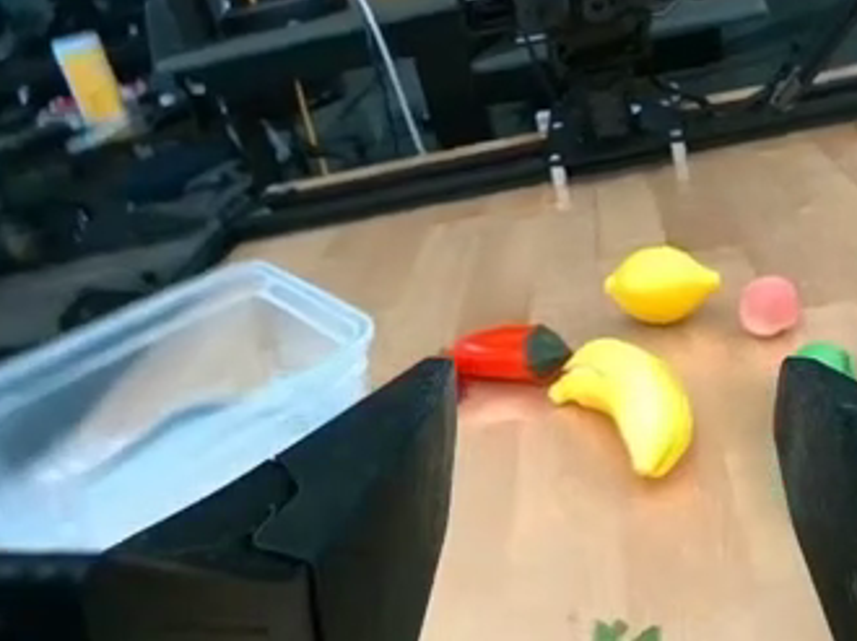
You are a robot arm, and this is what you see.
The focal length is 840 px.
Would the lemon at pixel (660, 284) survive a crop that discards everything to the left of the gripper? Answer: yes
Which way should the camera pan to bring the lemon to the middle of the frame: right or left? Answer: right
